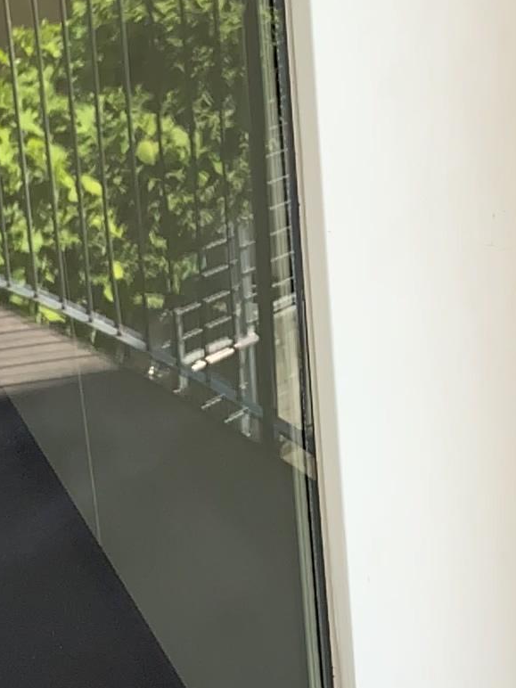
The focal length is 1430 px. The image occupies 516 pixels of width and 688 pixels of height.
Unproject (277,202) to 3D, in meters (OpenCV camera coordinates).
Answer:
(0.01, -0.07, 0.73)

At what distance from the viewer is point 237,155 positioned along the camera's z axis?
164cm

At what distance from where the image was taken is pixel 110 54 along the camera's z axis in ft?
6.00

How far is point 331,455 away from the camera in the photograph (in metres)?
0.74

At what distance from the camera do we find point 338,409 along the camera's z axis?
28.7 inches

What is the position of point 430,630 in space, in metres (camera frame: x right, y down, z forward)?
(0.10, 0.16, 0.81)

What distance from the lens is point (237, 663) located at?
2.16 meters

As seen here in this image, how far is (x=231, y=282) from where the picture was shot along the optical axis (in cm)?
184

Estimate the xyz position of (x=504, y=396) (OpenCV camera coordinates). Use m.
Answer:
(0.13, 0.03, 0.76)

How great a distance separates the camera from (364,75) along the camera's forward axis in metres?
0.66

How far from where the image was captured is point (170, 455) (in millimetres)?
2133

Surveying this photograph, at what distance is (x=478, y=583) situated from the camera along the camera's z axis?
81 cm
